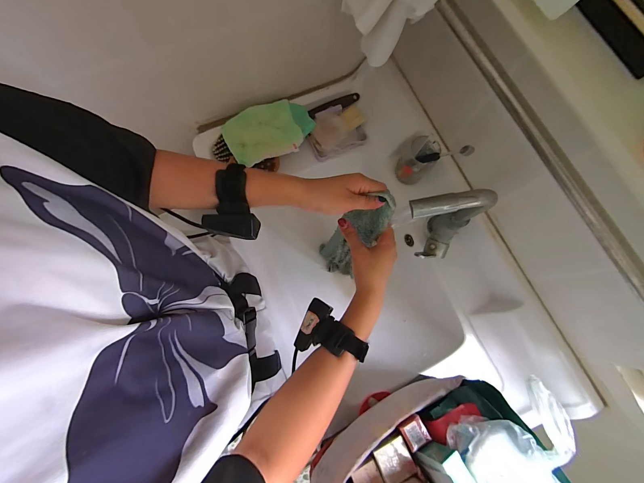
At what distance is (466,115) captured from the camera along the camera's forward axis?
52.8cm

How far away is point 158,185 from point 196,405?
25.1 cm

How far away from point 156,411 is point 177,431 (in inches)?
1.00

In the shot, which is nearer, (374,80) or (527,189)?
(527,189)

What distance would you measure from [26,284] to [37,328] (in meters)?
0.028

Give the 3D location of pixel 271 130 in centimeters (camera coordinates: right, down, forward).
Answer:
(-10.3, -22.6, 57.2)

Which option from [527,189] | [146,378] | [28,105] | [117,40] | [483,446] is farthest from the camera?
[527,189]

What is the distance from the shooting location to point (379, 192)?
369 mm

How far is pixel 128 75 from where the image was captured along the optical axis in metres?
0.435

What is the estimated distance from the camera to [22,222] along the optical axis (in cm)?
16.4

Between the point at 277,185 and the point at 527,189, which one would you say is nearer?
the point at 277,185

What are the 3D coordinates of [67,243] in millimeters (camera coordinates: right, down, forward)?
(-162, 1, 179)

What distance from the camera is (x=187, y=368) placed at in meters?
0.234

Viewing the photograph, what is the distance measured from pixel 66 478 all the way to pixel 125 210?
18.9cm

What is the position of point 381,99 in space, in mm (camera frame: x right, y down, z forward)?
(136, -323, 642)

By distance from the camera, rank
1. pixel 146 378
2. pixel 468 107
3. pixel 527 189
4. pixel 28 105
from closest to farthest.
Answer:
pixel 146 378
pixel 28 105
pixel 527 189
pixel 468 107

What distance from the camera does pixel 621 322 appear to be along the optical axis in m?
0.400

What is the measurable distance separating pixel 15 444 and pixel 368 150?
667 millimetres

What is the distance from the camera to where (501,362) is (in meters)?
0.535

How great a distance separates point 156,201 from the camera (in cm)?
35.7

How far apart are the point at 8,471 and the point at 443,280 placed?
658 mm

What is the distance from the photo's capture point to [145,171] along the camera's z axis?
1.111 feet

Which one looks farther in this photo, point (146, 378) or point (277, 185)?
point (277, 185)
